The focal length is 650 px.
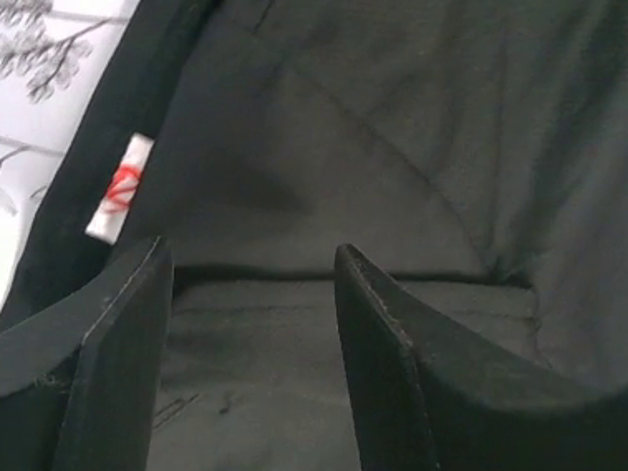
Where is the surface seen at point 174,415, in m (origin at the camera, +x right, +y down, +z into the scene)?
(-0.044, 0.056, 0.206)

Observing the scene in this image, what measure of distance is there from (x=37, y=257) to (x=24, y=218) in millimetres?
12

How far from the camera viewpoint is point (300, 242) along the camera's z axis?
0.18 metres

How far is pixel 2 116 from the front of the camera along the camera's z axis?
5.60 inches

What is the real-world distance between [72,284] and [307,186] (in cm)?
6.8

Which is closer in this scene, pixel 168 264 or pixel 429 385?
pixel 429 385

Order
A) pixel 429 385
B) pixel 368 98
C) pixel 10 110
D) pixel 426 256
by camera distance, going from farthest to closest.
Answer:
pixel 426 256 → pixel 368 98 → pixel 10 110 → pixel 429 385

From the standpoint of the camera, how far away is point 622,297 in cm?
23.2

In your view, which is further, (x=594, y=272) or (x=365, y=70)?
(x=594, y=272)

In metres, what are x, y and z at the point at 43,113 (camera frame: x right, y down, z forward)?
(-0.063, -0.028, 0.145)

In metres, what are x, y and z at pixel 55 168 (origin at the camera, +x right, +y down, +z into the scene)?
(-0.063, -0.016, 0.153)

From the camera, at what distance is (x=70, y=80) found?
0.14 metres

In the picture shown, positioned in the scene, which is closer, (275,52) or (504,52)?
(275,52)

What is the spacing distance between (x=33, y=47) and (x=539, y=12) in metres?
0.12

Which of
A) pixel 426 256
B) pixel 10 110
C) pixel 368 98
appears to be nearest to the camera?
pixel 10 110

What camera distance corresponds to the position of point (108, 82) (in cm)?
14.4

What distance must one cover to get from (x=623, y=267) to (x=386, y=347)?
16.1 centimetres

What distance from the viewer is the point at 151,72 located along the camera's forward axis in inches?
5.75

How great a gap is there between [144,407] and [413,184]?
0.10 metres

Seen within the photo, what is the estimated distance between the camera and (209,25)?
144 millimetres

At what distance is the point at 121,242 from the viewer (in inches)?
6.60

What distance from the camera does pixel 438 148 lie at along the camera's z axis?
0.587ft

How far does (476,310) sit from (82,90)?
0.14 m
